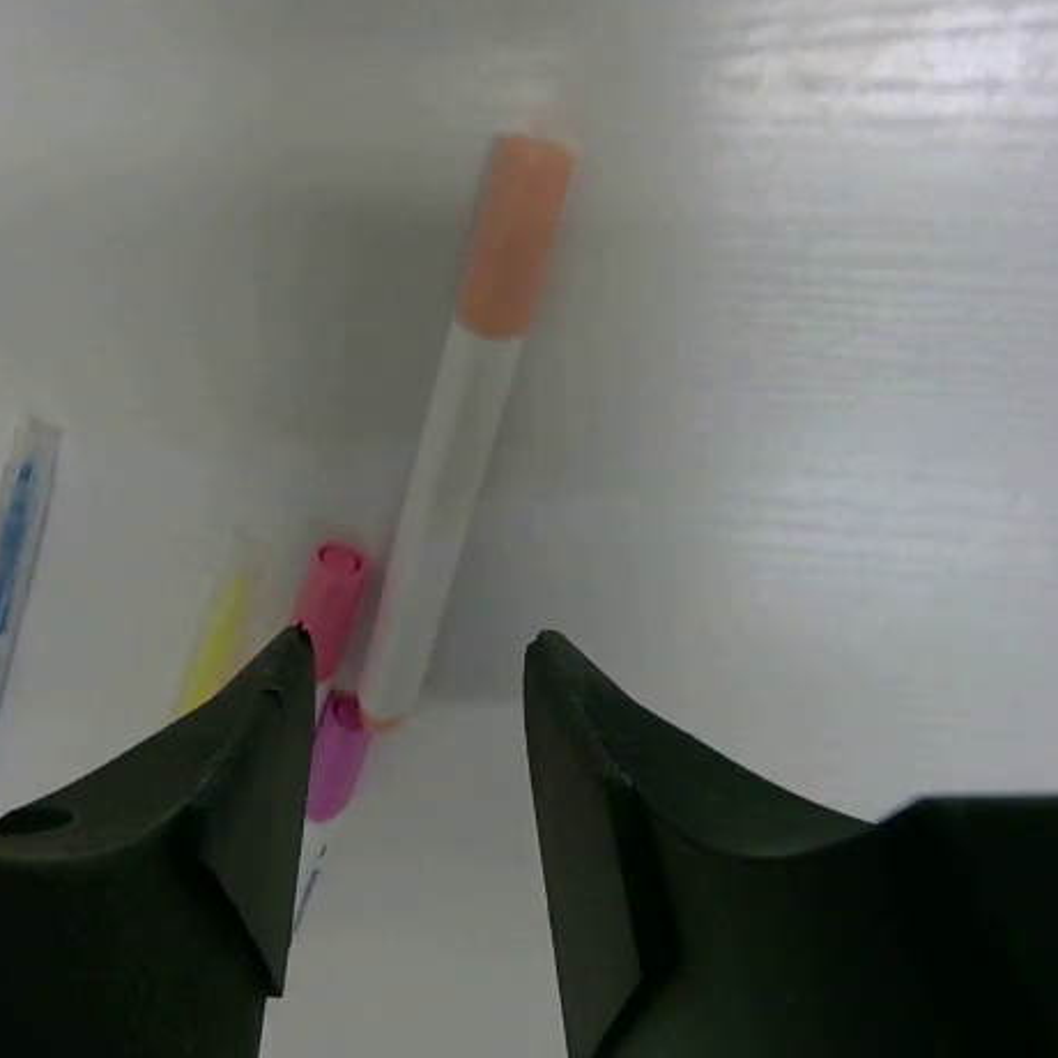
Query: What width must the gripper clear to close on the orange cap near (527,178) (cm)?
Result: 1.3 cm.
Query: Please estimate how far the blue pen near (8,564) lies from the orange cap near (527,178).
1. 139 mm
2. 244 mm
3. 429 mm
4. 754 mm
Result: 1.
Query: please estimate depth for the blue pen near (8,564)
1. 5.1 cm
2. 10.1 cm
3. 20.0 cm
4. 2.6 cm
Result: 3.
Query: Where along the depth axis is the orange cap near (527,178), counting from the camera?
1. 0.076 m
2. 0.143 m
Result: 2.
